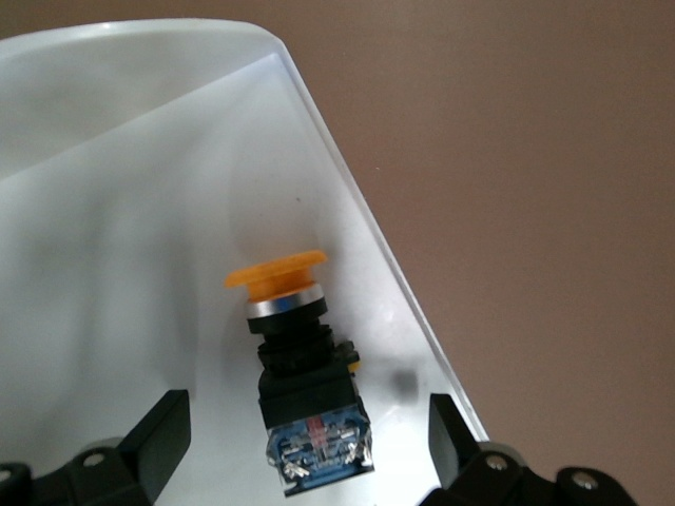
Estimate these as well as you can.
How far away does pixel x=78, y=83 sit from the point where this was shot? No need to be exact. Roughly 6 in
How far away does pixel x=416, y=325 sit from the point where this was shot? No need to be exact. Roughly 7 in
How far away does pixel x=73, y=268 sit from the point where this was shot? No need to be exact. Roughly 7 in
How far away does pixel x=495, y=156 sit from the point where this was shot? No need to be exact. Roughly 15 in
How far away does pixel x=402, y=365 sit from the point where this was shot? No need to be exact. Roughly 7 in
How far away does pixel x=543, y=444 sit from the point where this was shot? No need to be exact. Roughly 15 in
